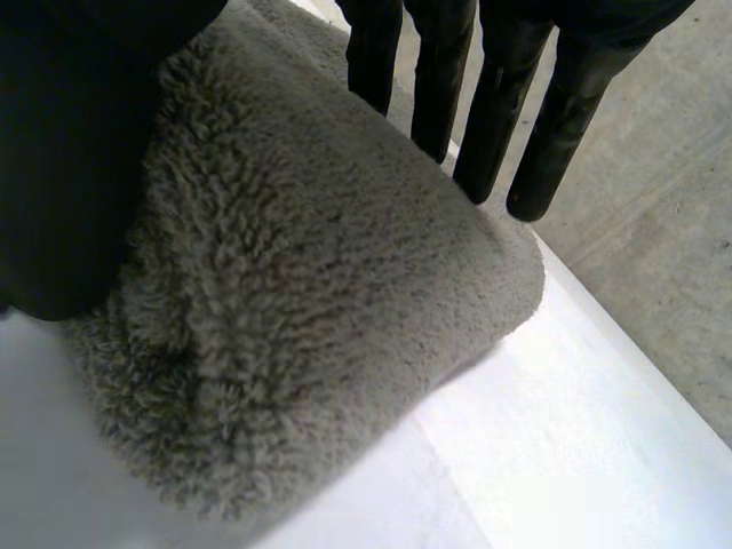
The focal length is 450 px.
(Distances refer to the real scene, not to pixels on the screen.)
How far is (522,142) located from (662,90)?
18.6 cm

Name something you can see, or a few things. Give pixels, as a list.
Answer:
- towel (308, 320)

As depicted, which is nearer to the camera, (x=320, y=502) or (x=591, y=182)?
(x=320, y=502)

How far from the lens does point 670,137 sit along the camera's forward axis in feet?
1.874

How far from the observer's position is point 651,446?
0.984 feet

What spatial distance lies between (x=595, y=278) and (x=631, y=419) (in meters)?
0.342

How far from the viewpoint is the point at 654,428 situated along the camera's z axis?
0.337 meters

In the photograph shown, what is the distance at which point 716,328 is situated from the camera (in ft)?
1.737

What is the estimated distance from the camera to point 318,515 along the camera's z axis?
0.102 m

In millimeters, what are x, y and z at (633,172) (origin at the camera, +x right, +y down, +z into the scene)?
(361, -132, 595)

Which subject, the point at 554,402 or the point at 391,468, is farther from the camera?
the point at 554,402

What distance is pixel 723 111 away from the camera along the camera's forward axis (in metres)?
0.540

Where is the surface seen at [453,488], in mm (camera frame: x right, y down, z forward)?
(28, 67, 138)

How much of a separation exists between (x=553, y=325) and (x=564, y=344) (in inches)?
0.74

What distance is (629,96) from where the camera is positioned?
1.980 ft

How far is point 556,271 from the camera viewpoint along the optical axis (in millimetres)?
555

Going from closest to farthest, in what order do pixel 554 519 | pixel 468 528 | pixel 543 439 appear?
1. pixel 468 528
2. pixel 554 519
3. pixel 543 439

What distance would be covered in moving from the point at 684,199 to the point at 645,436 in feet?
1.260
